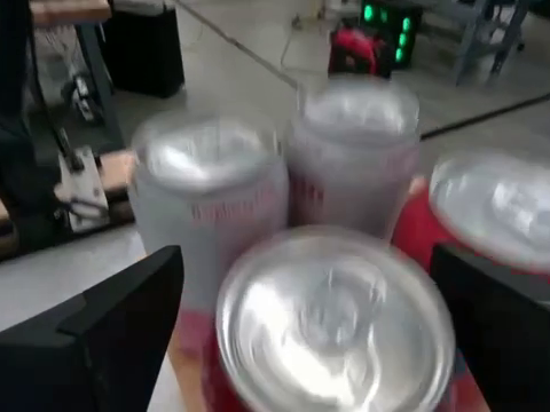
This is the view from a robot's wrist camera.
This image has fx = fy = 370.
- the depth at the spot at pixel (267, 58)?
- approximately 295.7 cm
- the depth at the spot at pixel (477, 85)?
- approximately 283.2 cm
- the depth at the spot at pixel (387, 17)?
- approximately 288.2 cm
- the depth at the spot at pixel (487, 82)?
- approximately 287.5 cm
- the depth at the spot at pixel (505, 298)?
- approximately 7.7 cm
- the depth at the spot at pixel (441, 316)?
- approximately 8.2 cm
